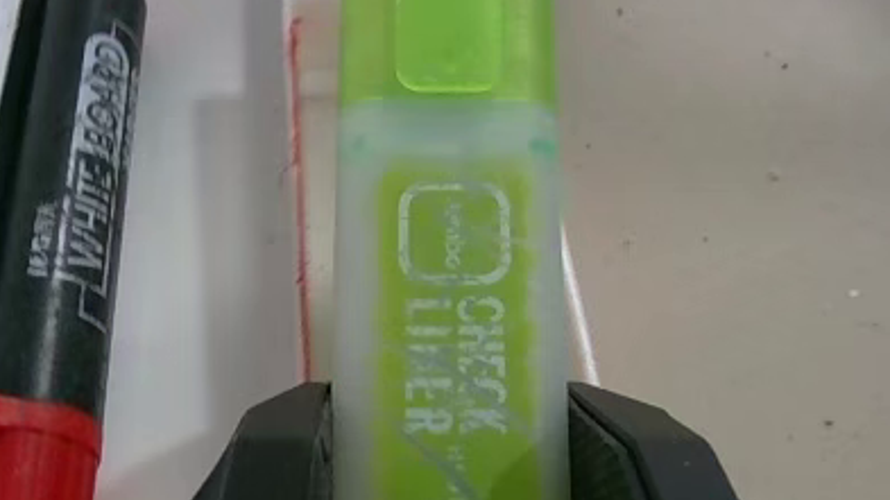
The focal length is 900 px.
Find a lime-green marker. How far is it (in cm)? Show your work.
Position in the image: (451, 446)
Opposite edges: (332, 373), (569, 358)
Size in pixels = sqrt((569 - 332)^2 + (373 - 358)^2) = 237 px
Actual size ≈ 2.3 cm
Distance from the camera = focal length * actual size / size in pixels = 900 * 2.3 / 237 = 8.7 cm
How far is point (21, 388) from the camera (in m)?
0.11
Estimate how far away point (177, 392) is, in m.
0.13
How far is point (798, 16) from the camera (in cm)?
17.1
